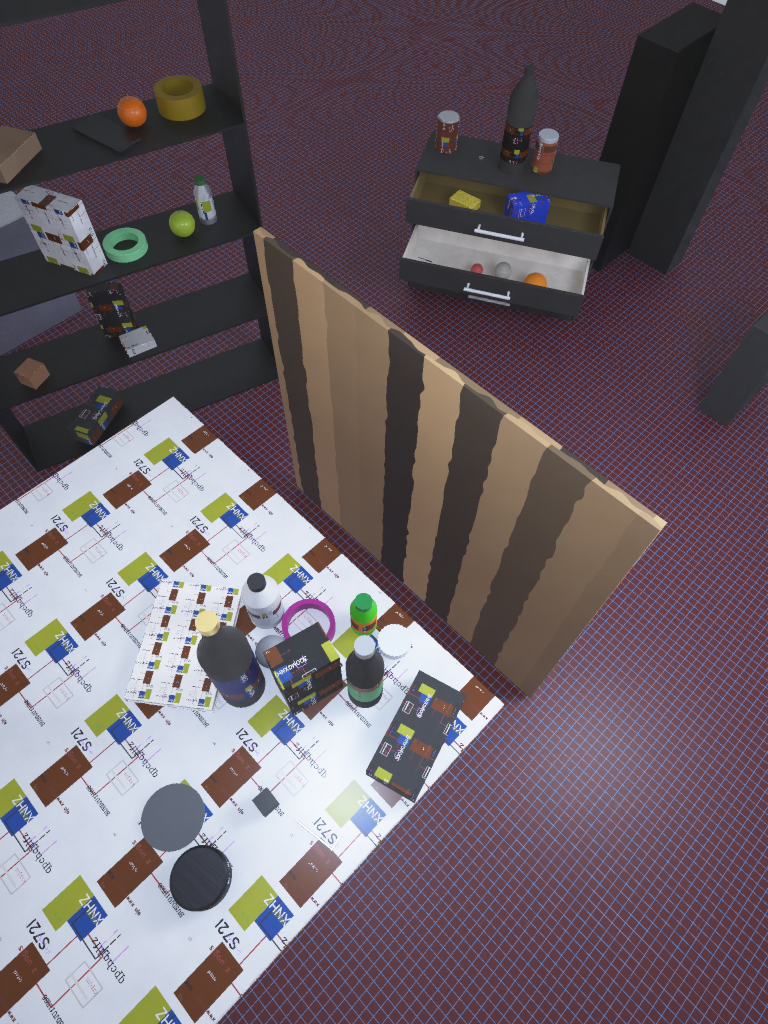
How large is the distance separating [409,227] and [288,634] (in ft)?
7.239

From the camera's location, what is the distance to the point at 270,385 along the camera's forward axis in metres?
2.376

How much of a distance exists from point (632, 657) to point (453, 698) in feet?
3.267

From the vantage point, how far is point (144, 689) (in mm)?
1119

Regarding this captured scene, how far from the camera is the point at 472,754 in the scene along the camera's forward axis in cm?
175.2

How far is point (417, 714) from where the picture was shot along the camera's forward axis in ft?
3.556

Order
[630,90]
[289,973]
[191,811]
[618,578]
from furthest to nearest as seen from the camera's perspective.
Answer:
[630,90]
[289,973]
[618,578]
[191,811]

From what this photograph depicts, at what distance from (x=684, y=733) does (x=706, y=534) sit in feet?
2.112

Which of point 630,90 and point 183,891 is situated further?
point 630,90

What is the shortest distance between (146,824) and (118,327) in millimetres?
1517

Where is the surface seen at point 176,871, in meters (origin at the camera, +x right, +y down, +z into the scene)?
(-0.301, 0.522, 0.970)

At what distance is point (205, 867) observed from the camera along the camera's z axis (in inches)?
38.31

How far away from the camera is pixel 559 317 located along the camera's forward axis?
8.381ft

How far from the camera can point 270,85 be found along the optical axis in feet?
11.075

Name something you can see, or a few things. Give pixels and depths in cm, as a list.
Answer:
- coaster (172, 817): 103.4 cm
- box (415, 736): 106.6 cm

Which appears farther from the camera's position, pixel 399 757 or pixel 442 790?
pixel 442 790

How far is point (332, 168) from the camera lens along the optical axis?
3.033 meters

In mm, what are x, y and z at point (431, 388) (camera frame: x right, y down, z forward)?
(87, -227, 1226)
